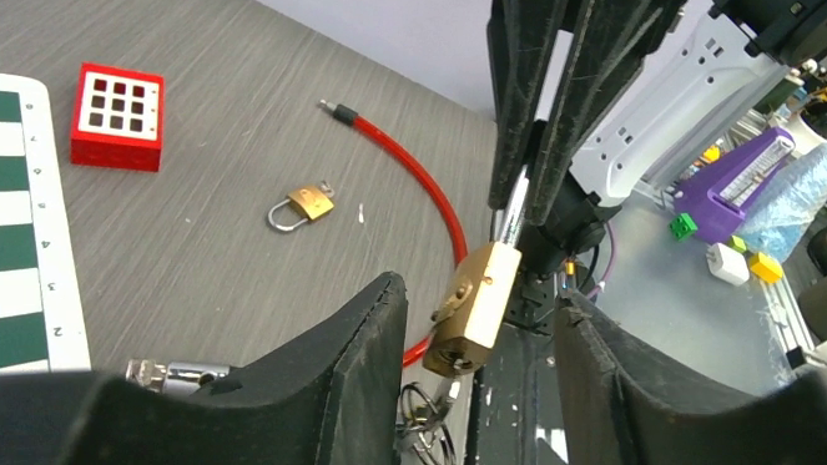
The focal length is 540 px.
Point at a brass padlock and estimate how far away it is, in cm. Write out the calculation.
Position in the image: (307, 200)
Edge pixels: (268, 222), (334, 191)
Size in pixels = √((334 − 268)² + (222 − 191)²) = 73 px
Actual size ≈ 7.5 cm
Depth = focal length × actual size / size in pixels = 540 × 7.5 / 73 = 55.5 cm
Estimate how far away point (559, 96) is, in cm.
14.3
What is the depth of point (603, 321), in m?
0.11
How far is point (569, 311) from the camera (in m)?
0.12
